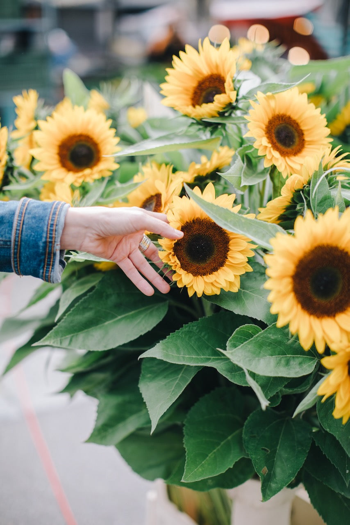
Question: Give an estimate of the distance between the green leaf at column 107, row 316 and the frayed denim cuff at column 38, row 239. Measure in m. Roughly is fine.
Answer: 0.16

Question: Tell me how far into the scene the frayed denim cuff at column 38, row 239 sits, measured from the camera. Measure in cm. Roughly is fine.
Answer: 94

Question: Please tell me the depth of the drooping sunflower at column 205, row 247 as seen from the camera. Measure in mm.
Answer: 941

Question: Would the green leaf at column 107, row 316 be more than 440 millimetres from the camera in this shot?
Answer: yes

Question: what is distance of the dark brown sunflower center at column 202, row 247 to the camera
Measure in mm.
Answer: 938

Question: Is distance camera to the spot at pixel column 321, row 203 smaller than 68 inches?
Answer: yes

